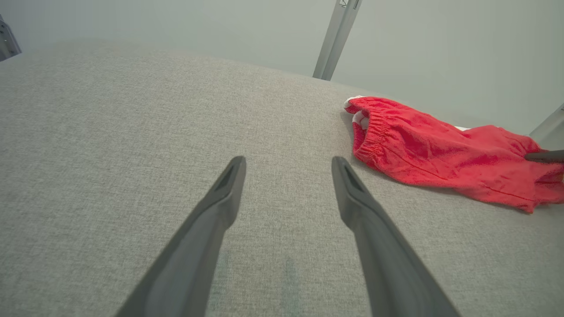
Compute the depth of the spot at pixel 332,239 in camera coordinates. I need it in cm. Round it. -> 17 cm
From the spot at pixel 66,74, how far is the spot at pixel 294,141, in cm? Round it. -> 30 cm
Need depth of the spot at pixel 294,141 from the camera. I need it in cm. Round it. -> 25 cm
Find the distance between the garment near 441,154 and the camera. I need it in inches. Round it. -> 10 in
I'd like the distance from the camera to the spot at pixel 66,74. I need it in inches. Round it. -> 10 in
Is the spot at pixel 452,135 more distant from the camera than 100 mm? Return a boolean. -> True
